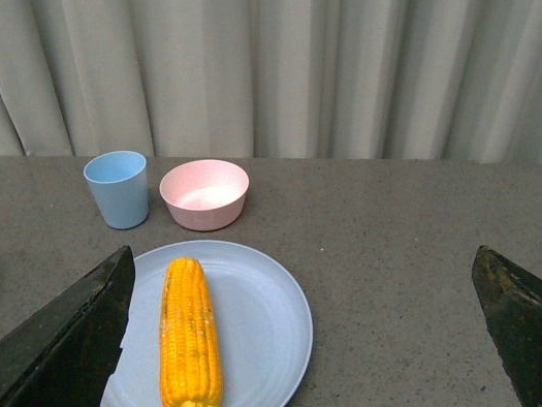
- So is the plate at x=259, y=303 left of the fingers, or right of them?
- Confirmed: left.
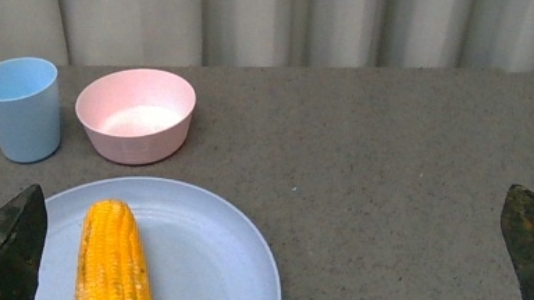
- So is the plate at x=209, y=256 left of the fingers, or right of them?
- Confirmed: left.
